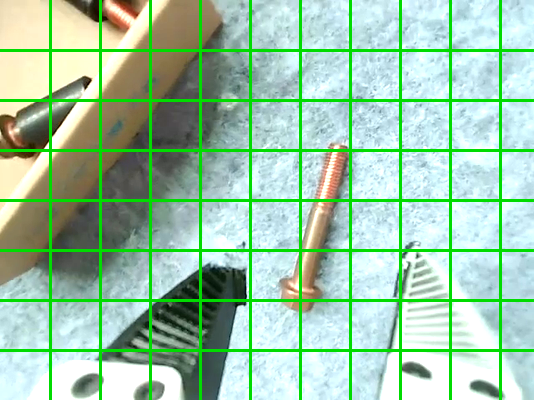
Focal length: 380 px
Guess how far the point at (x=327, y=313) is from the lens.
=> 17.9 cm.
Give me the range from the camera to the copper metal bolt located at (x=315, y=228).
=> 16.4 cm.
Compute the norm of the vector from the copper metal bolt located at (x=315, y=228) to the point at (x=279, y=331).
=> 5.7 cm.
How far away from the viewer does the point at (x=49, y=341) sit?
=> 19.5 cm.
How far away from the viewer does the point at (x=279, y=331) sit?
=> 18.3 cm.
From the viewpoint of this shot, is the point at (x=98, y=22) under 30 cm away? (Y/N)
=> Y.
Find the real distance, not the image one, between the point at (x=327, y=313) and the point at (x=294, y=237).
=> 4.0 cm.
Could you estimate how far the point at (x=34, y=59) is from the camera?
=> 17.2 cm.
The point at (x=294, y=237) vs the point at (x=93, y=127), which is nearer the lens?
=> The point at (x=93, y=127).
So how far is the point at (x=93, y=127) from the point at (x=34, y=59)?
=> 7.1 cm.
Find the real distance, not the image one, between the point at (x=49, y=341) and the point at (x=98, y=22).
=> 15.8 cm.
